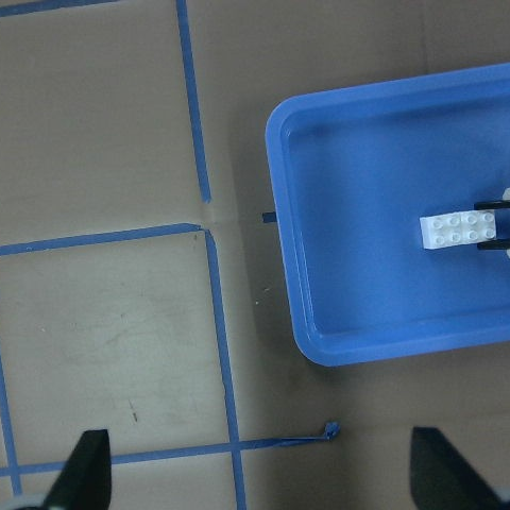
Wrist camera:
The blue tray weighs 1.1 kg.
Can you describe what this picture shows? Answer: A blue tray with a white studded brick in it sits on a grey-brown surface marked with lines of blue tape, with dark gripper fingers at the bottom edge.
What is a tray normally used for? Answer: Holding or carrying things
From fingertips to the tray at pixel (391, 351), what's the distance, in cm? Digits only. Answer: 36.0
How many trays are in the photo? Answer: One
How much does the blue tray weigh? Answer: 1.1 kg
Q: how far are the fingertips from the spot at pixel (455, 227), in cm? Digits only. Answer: 39.7
